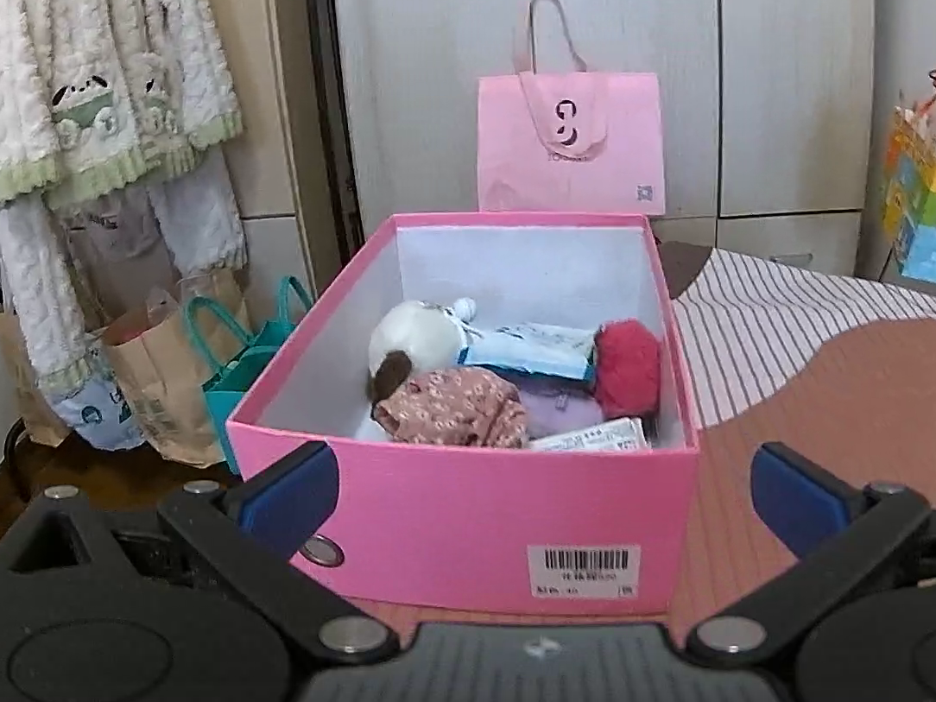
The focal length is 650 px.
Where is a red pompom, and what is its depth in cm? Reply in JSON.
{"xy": [628, 368], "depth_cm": 37.6}
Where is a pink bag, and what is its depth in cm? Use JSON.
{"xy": [570, 144], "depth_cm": 107.1}
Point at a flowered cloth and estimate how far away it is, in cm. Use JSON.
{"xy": [458, 407], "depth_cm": 33.0}
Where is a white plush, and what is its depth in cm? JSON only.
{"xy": [414, 334], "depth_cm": 42.5}
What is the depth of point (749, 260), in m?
0.71
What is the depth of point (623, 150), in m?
1.07
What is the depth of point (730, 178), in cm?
123.5
